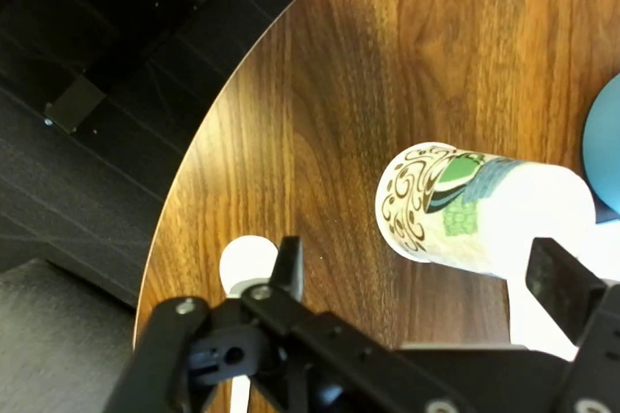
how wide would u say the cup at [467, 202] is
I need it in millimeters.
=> Maybe 64mm.
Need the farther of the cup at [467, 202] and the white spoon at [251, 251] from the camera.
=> The white spoon, by depth.
